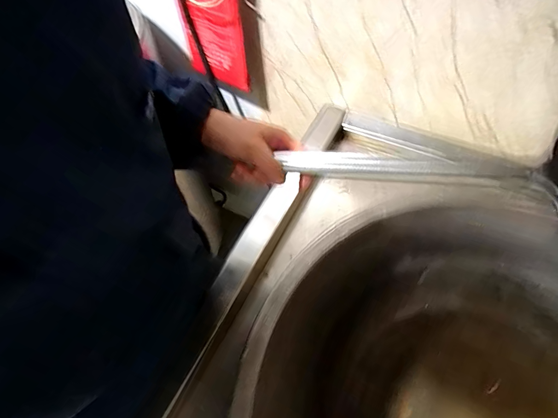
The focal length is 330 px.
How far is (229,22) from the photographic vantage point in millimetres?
680

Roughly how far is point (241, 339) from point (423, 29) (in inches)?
23.35

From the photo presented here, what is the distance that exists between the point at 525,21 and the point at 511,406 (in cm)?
65.1

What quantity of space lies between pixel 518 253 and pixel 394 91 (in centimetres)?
38.3

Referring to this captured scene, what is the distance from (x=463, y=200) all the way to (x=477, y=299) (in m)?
0.208

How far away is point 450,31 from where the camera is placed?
1.742 feet

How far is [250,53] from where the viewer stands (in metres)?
0.760

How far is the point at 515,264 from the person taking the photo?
60.7 centimetres

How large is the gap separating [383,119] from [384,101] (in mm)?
40

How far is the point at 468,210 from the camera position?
1.939 ft

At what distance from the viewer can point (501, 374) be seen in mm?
620

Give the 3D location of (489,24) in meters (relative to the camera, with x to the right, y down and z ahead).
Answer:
(0.318, -0.279, 0.495)

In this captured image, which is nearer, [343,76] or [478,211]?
[478,211]

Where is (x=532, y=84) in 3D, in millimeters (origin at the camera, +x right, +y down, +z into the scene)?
(403, -198, 521)

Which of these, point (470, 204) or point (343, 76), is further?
point (343, 76)

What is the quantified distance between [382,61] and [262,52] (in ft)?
0.922

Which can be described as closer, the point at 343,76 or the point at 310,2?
the point at 310,2

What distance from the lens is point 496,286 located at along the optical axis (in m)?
0.626

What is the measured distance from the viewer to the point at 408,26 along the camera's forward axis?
55.2 centimetres

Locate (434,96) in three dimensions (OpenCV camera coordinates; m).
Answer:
(0.295, -0.213, 0.620)

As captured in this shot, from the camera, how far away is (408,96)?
64.7 cm
